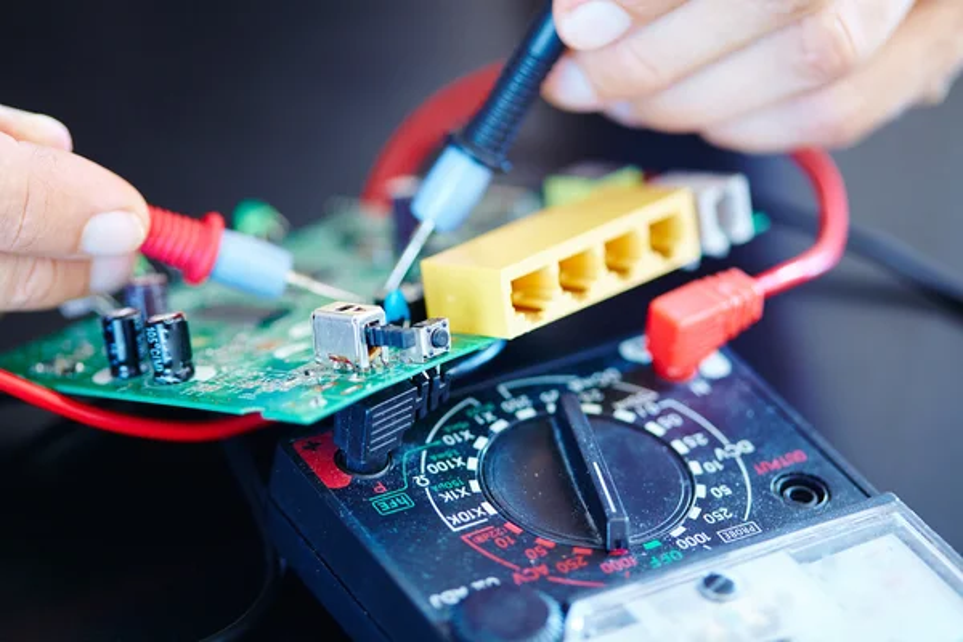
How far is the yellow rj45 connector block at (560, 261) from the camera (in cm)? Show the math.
Opposite edges: (427, 314), (695, 203)
True span: about 5.8 cm
Apparent span = sqrt((695 - 427)^2 + (314 - 203)^2) = 290 px
Focal length: about 2330 px
Depth = focal length * true span / apparent span = 2330 * 5.8 / 290 = 46.6 cm
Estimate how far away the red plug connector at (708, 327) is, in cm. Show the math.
Opposite edges: (654, 369), (756, 281)
True span: about 2.7 cm
Apparent span = sqrt((756 - 654)^2 + (369 - 281)^2) = 135 px
Depth = focal length * true span / apparent span = 2330 * 2.7 / 135 = 46.6 cm
